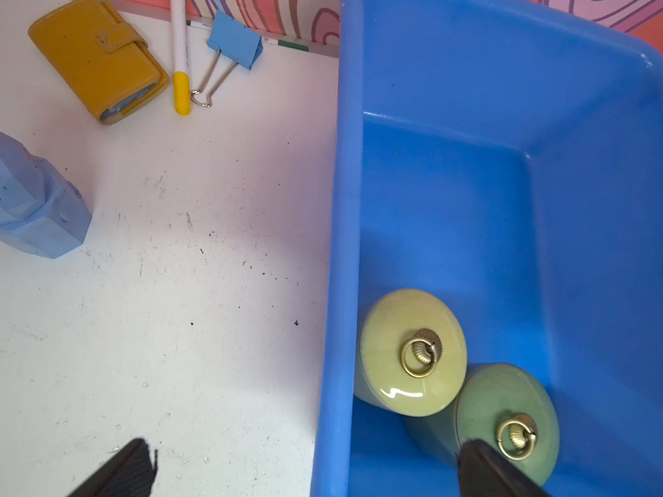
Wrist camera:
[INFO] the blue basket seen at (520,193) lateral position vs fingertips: 9.9 inches to the right.
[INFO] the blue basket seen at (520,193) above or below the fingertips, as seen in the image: Above.
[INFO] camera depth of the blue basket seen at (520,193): 14.9 inches.
